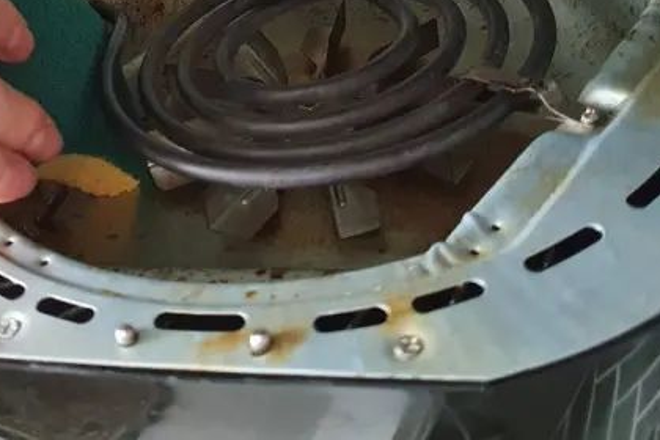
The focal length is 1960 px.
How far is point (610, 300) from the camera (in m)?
0.525
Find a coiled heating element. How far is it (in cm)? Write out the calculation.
Position in the image: (340, 102)
Edge pixels: (110, 109), (553, 24)
Apparent span = sqrt((553 - 110)^2 + (109 - 24)^2) = 451 px
Physical span: about 14.6 cm
Distance from the camera = focal length * physical span / apparent span = 1960 * 14.6 / 451 = 63.5 cm
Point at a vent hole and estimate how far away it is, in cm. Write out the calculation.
Position in the image: (198, 322)
Edge pixels: (156, 321), (244, 322)
Apparent span = sqrt((244 - 156)^2 + (322 - 321)^2) = 88 px
Physical span: about 2.5 cm
Distance from the camera = focal length * physical span / apparent span = 1960 * 2.5 / 88 = 55.7 cm
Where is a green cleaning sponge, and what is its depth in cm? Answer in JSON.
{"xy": [68, 84], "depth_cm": 65.3}
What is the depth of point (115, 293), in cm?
56.1
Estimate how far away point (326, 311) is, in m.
0.542
